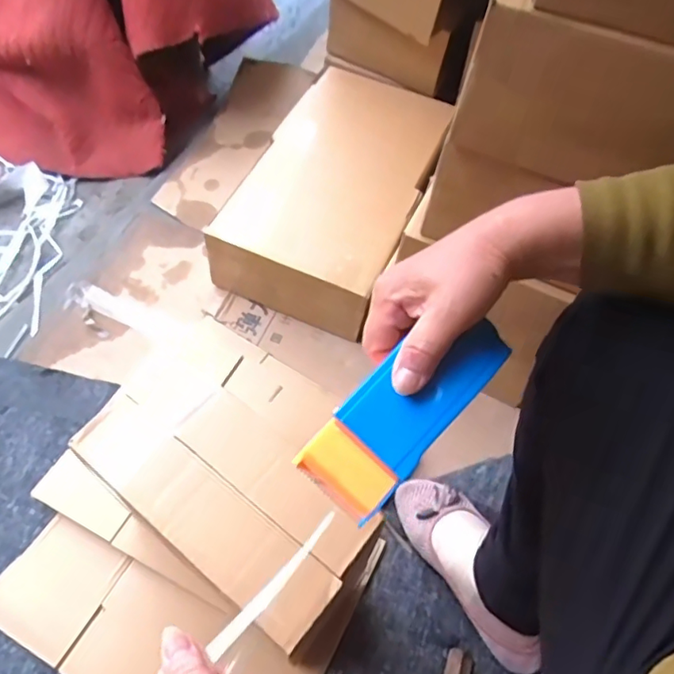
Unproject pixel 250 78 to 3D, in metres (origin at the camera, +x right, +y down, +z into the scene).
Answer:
(-0.205, -0.611, 1.280)

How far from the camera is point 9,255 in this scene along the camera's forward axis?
1001 millimetres

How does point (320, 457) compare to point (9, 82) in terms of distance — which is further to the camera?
point (9, 82)

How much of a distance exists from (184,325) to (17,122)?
2.127ft

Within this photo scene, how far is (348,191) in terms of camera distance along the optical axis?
92.6 centimetres

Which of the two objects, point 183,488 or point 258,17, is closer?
point 183,488

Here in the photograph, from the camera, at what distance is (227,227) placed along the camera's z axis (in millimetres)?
813

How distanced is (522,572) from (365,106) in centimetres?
84.7

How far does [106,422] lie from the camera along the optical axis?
49.3 centimetres

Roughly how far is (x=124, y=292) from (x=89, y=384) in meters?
0.180

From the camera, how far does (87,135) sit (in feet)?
3.672

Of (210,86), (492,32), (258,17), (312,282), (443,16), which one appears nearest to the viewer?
(492,32)

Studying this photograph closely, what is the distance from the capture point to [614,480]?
48.0 centimetres

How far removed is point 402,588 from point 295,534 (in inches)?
11.71

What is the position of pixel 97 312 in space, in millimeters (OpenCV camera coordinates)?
(-388, -41, 881)

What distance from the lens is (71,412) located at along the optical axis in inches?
30.25

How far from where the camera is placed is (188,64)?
1241 mm

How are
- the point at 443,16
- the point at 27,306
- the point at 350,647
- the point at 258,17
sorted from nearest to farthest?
the point at 350,647, the point at 27,306, the point at 443,16, the point at 258,17

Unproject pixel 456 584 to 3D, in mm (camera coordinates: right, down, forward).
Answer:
(137, 284, 625)

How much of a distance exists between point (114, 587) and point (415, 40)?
102.8cm

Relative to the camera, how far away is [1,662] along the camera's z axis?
2.009 ft

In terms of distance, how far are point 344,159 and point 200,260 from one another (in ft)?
1.022

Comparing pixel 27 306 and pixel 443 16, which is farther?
pixel 443 16
